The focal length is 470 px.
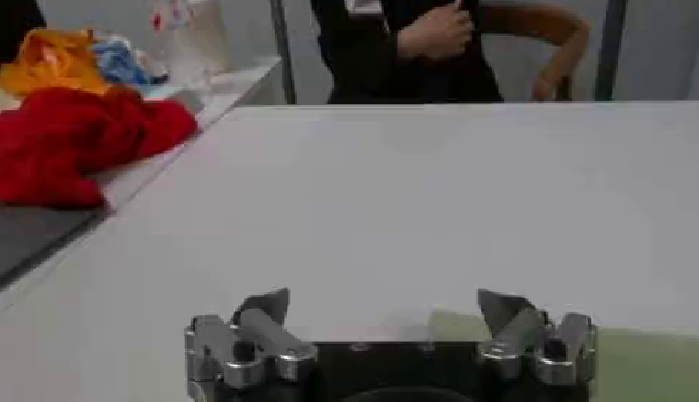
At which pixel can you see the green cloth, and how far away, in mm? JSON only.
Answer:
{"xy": [698, 379], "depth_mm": 258}

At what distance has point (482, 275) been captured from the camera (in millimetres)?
350

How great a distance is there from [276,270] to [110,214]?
0.694 feet

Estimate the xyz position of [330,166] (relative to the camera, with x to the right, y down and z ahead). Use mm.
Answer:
(-21, -39, 523)

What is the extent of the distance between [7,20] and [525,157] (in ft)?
2.527

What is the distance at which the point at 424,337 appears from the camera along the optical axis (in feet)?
1.006

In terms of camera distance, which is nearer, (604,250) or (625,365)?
(625,365)

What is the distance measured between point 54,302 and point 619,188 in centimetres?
49.2

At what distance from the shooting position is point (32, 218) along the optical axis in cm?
45.9

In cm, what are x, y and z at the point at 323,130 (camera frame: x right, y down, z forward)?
(-3.4, -9.2, 61.1)

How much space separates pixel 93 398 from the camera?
11.39 inches

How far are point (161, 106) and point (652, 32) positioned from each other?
5.695ft

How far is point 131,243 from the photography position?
0.429 m

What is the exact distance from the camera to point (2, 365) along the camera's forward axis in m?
0.318

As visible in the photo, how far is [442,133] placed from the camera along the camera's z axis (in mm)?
568

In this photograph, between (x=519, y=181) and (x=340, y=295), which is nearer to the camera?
(x=340, y=295)

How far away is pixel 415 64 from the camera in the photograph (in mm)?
1005

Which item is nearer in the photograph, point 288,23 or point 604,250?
point 604,250
